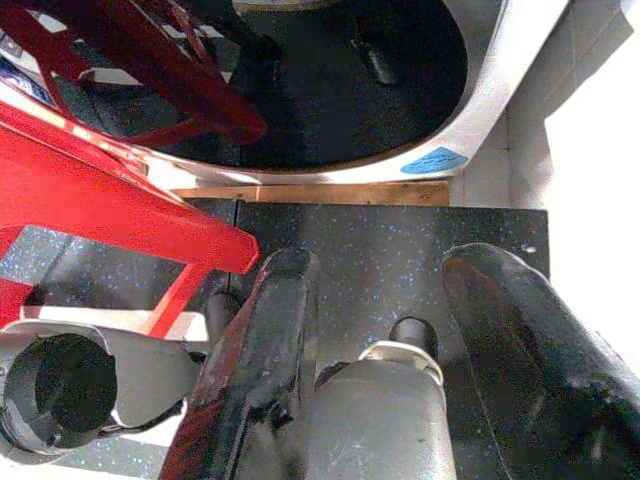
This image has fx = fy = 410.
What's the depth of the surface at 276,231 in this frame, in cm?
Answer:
Roughly 66.9 centimeters
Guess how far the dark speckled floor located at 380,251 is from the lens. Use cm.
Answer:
Roughly 63.0 centimeters
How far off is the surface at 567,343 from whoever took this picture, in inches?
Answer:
Roughly 2.4 inches
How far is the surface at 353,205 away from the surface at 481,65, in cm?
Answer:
Roughly 33.9 centimeters
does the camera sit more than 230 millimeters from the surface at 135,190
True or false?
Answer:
True
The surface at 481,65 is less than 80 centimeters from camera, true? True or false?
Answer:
True
